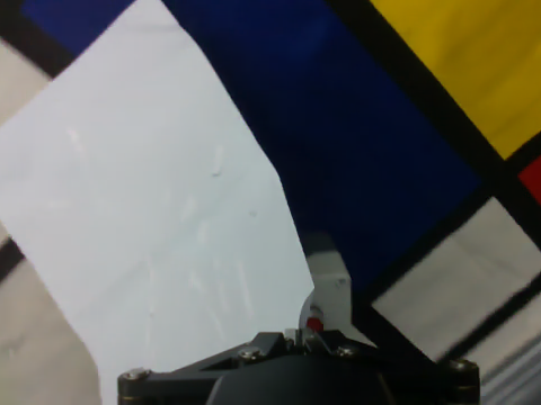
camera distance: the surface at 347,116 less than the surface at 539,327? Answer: yes
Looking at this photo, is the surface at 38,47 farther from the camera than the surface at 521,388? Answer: no
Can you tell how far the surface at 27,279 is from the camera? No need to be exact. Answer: Depth: 45 cm.
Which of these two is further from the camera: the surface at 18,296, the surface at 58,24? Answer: The surface at 18,296 is more distant.
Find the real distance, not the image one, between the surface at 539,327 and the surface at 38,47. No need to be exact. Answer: Close to 53 cm.
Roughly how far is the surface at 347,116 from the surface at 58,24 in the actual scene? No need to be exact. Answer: Roughly 23 cm in a straight line.
